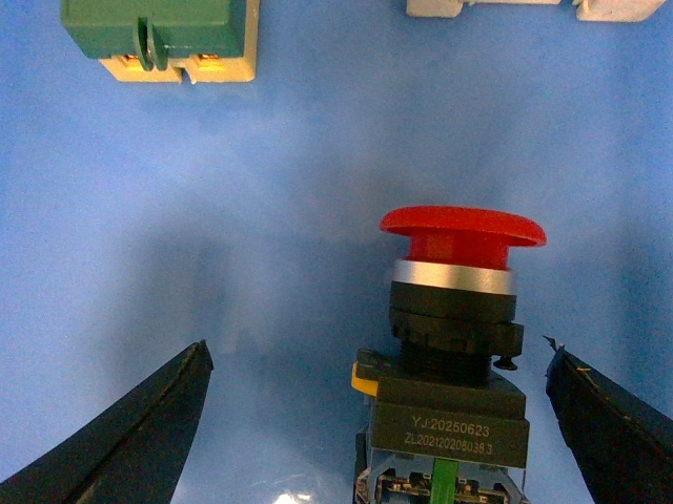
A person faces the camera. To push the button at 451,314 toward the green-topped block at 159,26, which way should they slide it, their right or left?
right
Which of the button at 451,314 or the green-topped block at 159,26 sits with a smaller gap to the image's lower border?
the button
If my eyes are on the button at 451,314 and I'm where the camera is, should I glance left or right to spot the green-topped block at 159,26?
left
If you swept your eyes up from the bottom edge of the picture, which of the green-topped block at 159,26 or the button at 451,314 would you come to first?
the button
